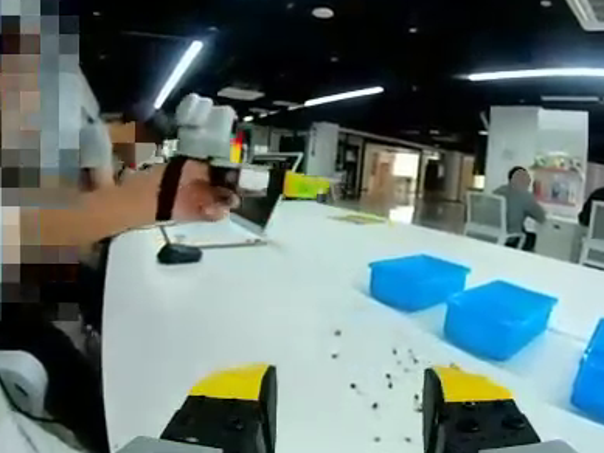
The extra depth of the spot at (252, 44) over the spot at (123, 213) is 337.2 cm.
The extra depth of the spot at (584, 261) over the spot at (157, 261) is 114.4 cm.
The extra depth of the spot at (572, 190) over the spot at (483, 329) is 241.9 cm.
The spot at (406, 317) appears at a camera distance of 47.5 cm.
